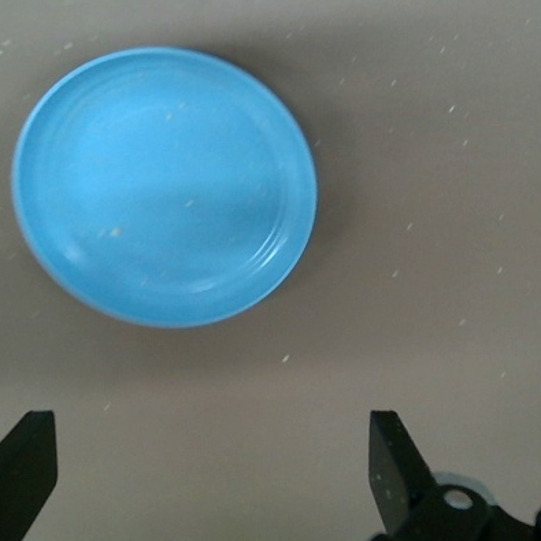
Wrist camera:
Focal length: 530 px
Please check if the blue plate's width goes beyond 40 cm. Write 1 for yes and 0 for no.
0

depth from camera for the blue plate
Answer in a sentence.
It's roughly 36.6 cm from the lens.

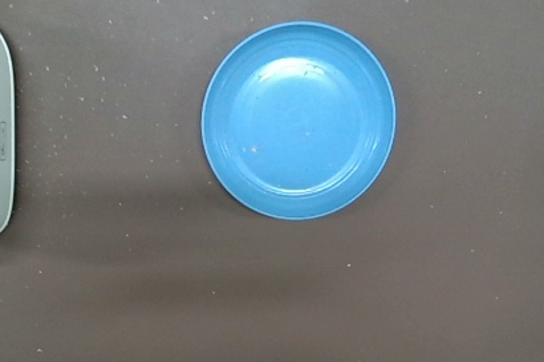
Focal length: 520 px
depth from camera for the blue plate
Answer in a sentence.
It's roughly 53.5 cm from the lens.

